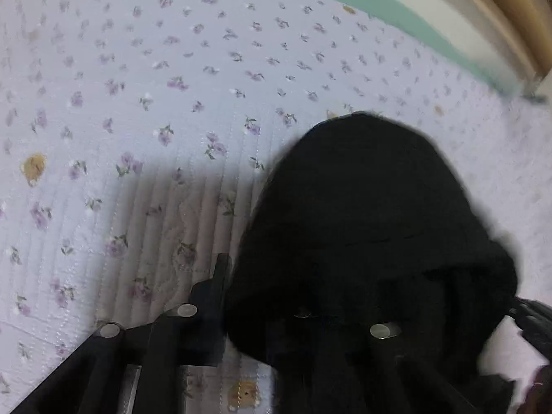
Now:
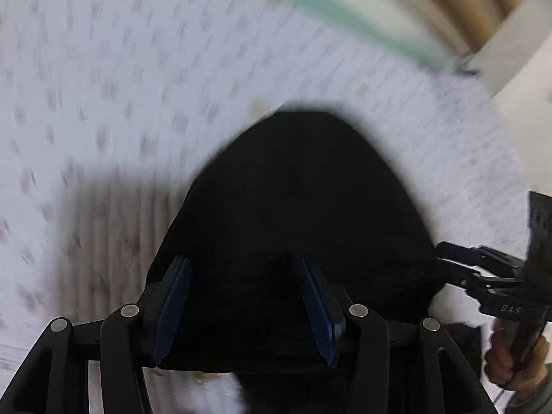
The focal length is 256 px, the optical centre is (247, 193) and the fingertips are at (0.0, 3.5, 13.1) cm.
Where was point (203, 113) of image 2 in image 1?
[277, 117]
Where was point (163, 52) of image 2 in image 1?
[235, 49]
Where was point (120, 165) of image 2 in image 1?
[183, 160]
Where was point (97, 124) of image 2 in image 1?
[160, 116]
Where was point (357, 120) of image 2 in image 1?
[431, 143]
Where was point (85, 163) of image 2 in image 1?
[144, 154]
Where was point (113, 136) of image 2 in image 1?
[177, 130]
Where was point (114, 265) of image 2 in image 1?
[163, 267]
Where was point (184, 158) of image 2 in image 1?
[255, 159]
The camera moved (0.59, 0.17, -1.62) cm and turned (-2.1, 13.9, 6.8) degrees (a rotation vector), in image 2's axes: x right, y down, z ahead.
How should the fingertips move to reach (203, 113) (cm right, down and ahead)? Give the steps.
Same point in image 1: (277, 117)
Lens distortion: small
With the camera's turn undone = (277, 117) rotated by (2.1, -13.9, -6.8) degrees = (205, 107)
Disparity in y = 107 - 113 = -6 px, too small to triangulate
Depth by eye ≈ 21.4 cm
Right of the camera ≈ -3.8 cm
Down from the camera ≈ -7.0 cm
From the fingertips = (right, down, depth) - fingertips = (-3.8, -7.0, 21.4) - (0.0, 3.5, 13.1) = (-3.8, -10.5, 8.3) cm
If I closed now, would that point be between the fingertips? no
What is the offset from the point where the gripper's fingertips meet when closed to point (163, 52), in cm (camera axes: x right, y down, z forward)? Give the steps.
Same point in image 1: (235, 49)
Lens distortion: too large to triangulate
Depth by eye ≈ 21.7 cm
Right of the camera ≈ -8.4 cm
Down from the camera ≈ -14.2 cm
From the fingertips = (right, down, depth) - fingertips = (-8.4, -14.2, 21.7) - (0.0, 3.5, 13.1) = (-8.4, -17.7, 8.6) cm
If I closed now, would that point be between the fingertips? no
